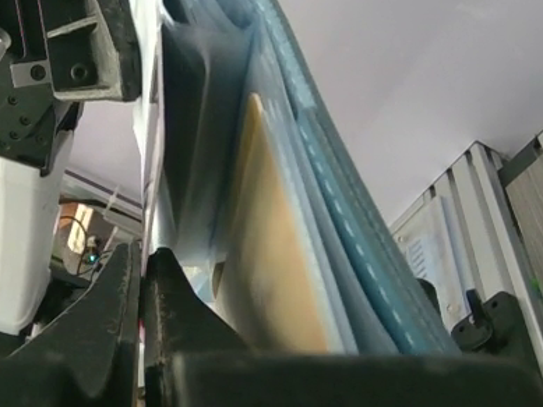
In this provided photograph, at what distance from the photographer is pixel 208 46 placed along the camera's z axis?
102mm

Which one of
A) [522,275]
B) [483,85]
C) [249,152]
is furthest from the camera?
[483,85]

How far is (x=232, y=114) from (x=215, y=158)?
0.014 meters

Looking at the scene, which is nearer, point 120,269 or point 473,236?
point 120,269

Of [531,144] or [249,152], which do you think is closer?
[249,152]

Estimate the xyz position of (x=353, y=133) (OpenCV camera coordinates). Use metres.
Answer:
(0.090, -0.082, 0.723)

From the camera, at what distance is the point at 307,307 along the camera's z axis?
99mm

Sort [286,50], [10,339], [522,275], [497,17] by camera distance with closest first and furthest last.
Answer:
[286,50] < [10,339] < [522,275] < [497,17]

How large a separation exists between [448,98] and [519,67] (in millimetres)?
71

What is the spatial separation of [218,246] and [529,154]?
582 mm

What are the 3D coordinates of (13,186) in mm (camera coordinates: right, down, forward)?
(-159, -11, 351)

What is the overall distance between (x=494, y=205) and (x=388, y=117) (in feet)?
0.486

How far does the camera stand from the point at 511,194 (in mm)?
619

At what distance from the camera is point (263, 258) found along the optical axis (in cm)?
11.5

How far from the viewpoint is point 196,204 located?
13.4cm

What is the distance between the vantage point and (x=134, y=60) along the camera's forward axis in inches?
5.73

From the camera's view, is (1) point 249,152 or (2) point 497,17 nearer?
(1) point 249,152

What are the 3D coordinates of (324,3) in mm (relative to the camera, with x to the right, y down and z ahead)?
(51, -203, 624)

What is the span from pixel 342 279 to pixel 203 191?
1.84 inches

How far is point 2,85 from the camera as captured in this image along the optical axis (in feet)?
0.992

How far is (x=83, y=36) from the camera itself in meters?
0.201

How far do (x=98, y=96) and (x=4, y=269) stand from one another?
262 mm

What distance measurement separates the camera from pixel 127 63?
5.76 inches
